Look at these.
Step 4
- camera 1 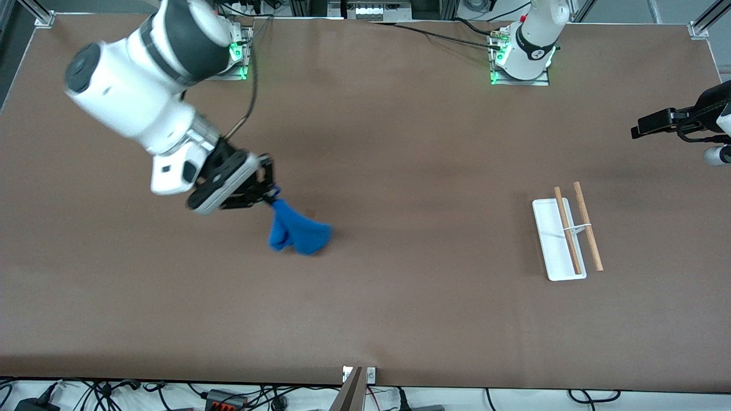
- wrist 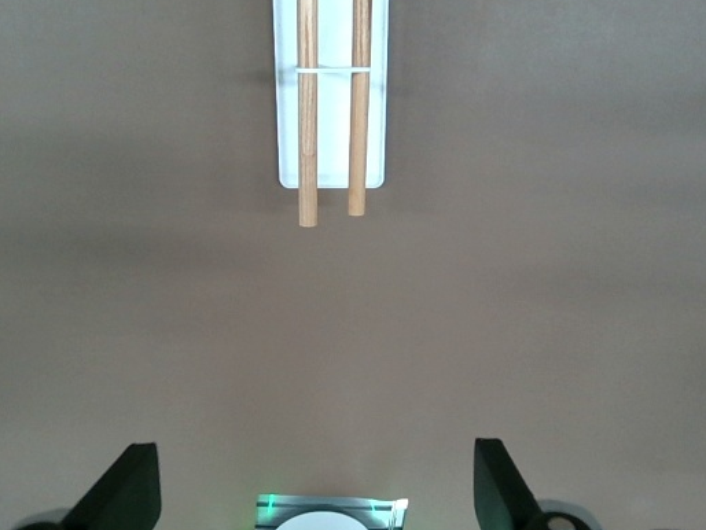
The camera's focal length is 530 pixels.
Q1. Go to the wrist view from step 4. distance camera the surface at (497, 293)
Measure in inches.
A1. 23.8 inches

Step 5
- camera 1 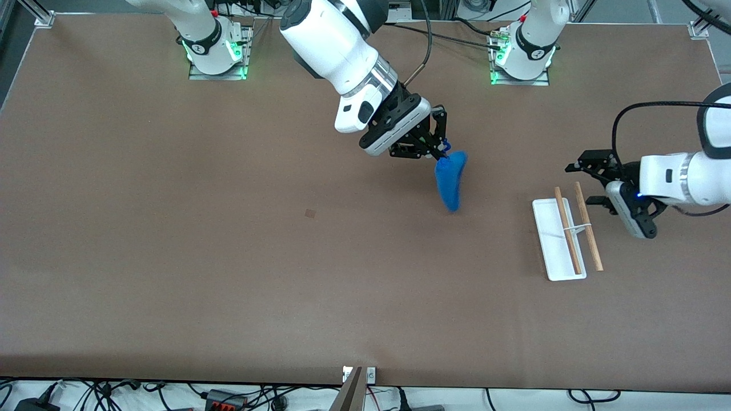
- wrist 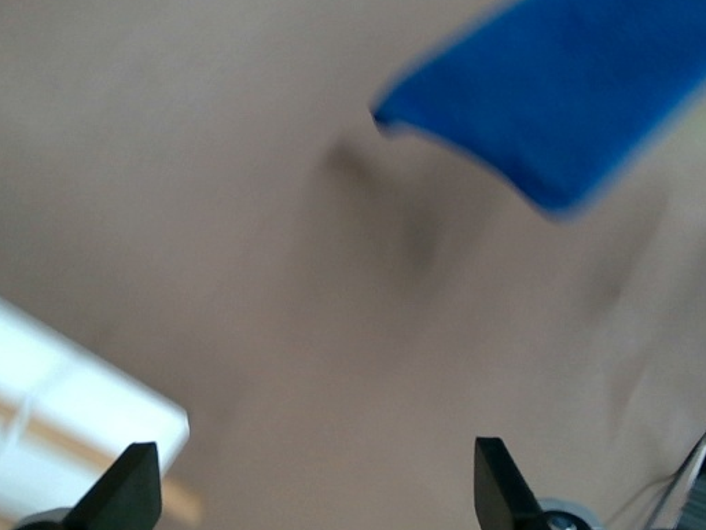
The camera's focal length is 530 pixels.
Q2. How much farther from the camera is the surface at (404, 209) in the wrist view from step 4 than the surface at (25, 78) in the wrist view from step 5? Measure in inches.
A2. 7.6 inches

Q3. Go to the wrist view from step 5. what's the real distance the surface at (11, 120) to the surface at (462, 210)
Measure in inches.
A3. 16.0 inches

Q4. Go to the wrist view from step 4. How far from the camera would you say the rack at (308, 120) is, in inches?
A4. 15.5 inches

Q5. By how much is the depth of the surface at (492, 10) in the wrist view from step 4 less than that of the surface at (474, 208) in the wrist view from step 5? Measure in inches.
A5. 3.0 inches

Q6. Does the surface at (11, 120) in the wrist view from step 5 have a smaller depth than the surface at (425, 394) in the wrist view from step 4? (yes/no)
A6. yes

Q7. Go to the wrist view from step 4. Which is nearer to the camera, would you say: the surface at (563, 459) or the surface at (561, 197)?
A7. the surface at (561, 197)

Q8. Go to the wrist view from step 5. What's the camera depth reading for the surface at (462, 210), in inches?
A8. 22.1 inches

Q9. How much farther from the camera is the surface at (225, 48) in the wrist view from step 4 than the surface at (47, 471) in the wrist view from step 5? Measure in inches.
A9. 6.8 inches

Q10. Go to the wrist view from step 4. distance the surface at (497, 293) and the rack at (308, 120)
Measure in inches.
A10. 12.6 inches

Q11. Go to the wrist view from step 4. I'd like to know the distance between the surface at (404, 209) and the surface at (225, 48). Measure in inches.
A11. 9.3 inches

